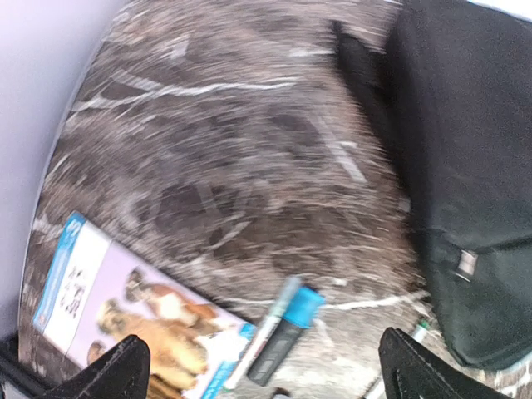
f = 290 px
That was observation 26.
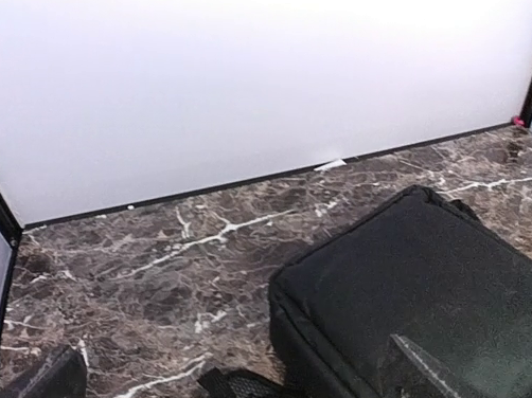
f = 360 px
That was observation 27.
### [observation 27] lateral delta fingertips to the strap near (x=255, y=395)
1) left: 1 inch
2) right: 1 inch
2)

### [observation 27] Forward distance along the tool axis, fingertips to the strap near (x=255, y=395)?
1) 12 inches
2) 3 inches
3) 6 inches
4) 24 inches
3)

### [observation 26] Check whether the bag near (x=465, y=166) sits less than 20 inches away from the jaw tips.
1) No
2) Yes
2)

